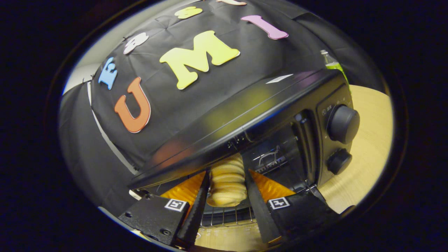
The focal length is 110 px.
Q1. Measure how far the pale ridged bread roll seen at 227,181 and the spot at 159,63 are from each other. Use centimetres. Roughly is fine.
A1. Approximately 61 cm.

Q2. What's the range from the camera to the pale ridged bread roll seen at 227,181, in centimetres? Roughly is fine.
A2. Approximately 11 cm.

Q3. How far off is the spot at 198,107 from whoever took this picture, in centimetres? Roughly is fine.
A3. Approximately 44 cm.

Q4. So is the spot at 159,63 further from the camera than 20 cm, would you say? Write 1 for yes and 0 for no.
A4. 1

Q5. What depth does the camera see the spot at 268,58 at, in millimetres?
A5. Approximately 371 mm.

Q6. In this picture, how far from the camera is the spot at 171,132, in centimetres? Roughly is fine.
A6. Approximately 47 cm.

